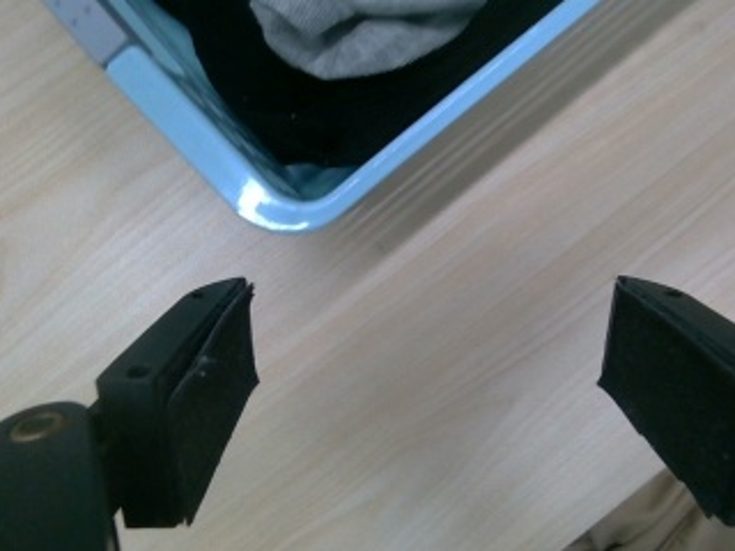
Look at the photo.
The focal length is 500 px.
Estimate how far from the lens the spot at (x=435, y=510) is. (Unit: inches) Approx. 8.6 inches
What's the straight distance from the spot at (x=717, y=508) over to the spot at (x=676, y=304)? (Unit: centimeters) Approx. 3.1 centimeters
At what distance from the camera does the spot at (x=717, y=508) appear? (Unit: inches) Approx. 2.7 inches
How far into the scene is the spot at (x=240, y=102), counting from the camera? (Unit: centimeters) Approx. 18.2 centimeters
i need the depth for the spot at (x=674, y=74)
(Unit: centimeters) Approx. 21.6 centimeters
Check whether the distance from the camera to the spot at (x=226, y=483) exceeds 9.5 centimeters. Yep
